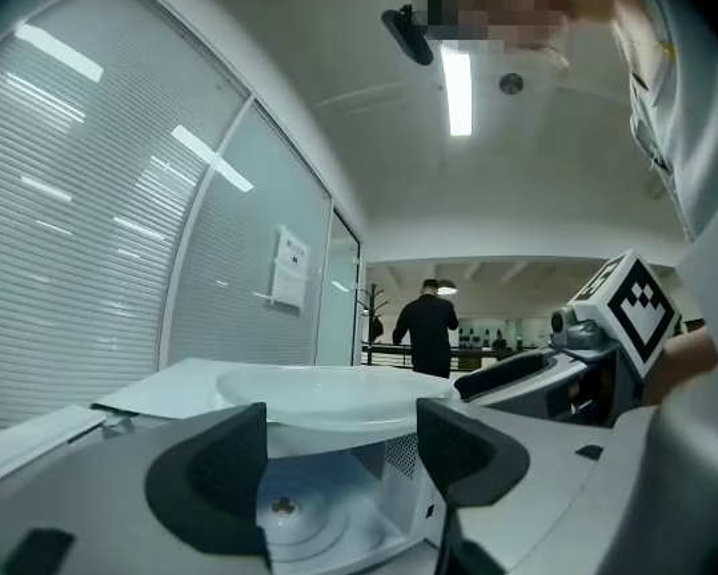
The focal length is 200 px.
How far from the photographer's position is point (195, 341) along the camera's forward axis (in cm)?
61.6

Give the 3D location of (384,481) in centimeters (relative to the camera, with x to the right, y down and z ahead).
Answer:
(4.3, 28.2, 22.0)

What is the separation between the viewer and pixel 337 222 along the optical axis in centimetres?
201.1

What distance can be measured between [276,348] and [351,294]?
1297 mm

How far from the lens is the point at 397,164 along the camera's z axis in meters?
2.532

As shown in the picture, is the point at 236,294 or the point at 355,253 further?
the point at 355,253

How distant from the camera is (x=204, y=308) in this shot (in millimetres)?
671

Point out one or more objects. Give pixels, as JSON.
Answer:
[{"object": "plate", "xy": [343, 397]}]

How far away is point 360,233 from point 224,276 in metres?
1.886

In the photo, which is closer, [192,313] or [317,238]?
[192,313]

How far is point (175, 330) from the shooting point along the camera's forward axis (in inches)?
21.47

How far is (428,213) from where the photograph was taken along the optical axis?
8.359ft

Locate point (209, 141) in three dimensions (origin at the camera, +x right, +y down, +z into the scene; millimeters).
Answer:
(-640, -669, 663)

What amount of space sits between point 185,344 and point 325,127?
2.151 m

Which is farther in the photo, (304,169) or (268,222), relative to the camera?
(304,169)

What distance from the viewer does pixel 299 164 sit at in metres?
1.334

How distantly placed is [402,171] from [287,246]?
2269 millimetres

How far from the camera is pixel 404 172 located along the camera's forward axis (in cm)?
266.1
